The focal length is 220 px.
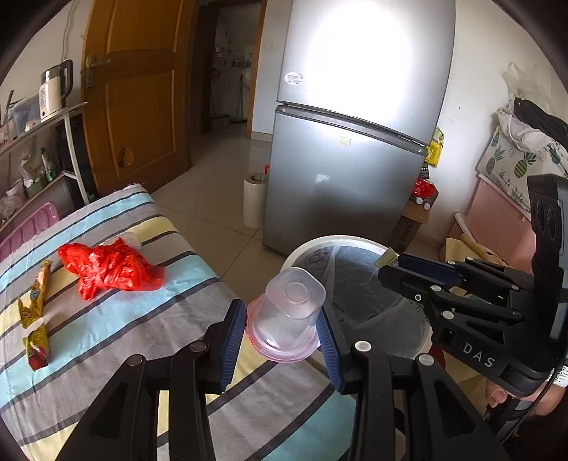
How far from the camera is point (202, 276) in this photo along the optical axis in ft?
0.718

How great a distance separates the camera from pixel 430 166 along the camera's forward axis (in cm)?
89.5

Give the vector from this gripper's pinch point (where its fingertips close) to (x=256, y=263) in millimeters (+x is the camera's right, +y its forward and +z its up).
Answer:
(-108, 790, -31)

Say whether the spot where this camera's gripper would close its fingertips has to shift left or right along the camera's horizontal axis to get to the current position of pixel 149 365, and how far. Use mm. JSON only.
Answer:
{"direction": "left", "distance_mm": 51}

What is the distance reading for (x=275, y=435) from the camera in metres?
0.115

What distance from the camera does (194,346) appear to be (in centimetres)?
7.4

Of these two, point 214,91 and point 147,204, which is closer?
point 147,204

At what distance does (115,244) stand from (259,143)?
7.859ft

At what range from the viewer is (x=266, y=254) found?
96.3 centimetres

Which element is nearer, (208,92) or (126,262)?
(126,262)

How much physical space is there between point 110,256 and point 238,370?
6.05 inches

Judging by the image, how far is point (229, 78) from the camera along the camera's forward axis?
8.402ft

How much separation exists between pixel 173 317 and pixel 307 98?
0.633 metres

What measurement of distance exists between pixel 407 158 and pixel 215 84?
306.4 centimetres

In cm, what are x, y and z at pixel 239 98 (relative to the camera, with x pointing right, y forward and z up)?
(-70.6, 298.2, 250.7)

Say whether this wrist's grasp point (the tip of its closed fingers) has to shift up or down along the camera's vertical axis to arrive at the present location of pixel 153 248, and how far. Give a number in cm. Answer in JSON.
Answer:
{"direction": "up", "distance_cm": 3.5}

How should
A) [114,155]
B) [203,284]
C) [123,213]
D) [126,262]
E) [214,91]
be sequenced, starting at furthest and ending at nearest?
[214,91] > [114,155] > [123,213] > [203,284] > [126,262]

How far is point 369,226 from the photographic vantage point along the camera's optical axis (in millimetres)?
702

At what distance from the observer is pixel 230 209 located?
47.37 inches

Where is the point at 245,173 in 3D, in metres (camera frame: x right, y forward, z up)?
(-0.278, 1.585, 0.568)

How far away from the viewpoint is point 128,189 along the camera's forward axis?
334 mm

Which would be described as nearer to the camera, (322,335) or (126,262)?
(322,335)

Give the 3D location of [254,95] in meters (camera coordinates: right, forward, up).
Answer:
(-0.306, 2.007, 1.716)

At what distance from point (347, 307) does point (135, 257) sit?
1.336 feet

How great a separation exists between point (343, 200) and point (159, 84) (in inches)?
50.30

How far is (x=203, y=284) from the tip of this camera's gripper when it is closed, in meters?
0.113

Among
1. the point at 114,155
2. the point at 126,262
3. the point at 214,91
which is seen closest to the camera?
the point at 126,262
